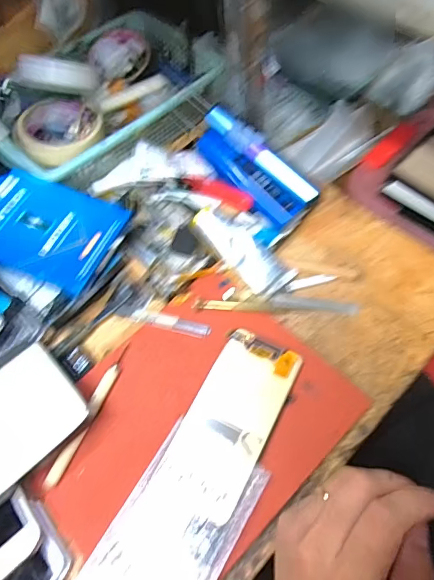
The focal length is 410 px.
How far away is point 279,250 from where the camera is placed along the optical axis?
17.19 inches

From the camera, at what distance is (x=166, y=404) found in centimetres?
36.8

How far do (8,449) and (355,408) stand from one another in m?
0.437

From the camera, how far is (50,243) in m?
0.389

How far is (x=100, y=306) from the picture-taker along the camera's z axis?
1.389 feet

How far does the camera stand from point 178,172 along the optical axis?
18.68 inches

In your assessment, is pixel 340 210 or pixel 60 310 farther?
pixel 340 210

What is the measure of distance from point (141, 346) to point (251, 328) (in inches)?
4.28

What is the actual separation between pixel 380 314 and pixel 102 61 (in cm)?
46.0

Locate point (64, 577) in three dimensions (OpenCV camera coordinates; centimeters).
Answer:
(-11.6, 21.7, 31.0)

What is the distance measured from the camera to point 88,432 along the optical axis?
0.360m

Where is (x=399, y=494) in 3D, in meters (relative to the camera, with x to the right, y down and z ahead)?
(0.098, 0.110, 0.220)

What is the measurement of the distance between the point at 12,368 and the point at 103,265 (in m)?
0.237

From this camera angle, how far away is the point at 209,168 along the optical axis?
469 mm

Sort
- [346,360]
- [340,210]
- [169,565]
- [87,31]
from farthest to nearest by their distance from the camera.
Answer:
1. [87,31]
2. [340,210]
3. [346,360]
4. [169,565]

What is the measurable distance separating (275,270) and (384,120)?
38.1 centimetres

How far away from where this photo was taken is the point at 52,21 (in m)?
0.437

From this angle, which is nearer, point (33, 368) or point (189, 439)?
point (189, 439)

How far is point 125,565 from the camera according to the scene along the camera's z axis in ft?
0.991

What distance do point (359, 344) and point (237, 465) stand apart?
0.158 meters

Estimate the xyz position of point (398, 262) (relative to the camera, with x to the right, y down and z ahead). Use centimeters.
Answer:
(18.9, -2.9, 42.6)

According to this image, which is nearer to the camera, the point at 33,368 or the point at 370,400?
the point at 370,400

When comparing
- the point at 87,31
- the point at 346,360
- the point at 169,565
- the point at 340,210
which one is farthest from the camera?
the point at 87,31
